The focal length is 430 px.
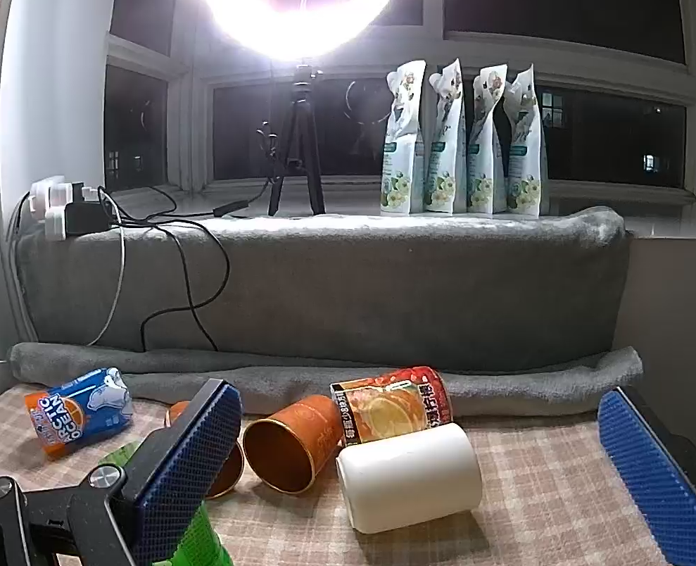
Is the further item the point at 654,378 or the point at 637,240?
the point at 654,378

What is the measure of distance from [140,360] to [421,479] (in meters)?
0.39

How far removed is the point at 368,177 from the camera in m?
1.26

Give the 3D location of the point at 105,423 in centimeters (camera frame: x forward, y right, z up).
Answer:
(40.7, -27.1, -15.3)

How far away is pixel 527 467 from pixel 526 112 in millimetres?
489

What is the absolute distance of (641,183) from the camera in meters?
1.14

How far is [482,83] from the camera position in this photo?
0.58 meters

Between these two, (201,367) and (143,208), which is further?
(143,208)

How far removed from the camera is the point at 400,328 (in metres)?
0.48

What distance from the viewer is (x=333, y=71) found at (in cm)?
113.9

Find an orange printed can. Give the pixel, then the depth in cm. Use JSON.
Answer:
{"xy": [390, 404], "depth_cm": 35.6}

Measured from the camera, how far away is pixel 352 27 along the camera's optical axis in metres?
0.49

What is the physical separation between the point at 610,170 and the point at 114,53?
4.631 ft

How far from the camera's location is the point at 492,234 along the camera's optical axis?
0.45 m

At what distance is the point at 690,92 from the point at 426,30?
2.952 ft

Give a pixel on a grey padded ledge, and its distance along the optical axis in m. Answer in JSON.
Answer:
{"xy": [315, 283], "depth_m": 0.478}

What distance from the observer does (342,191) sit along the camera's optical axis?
4.102ft

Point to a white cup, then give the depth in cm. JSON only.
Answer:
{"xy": [411, 477], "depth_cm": 28.4}

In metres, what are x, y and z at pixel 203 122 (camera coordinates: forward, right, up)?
(1.211, -0.454, 0.476)

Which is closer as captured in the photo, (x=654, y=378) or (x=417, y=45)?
(x=654, y=378)
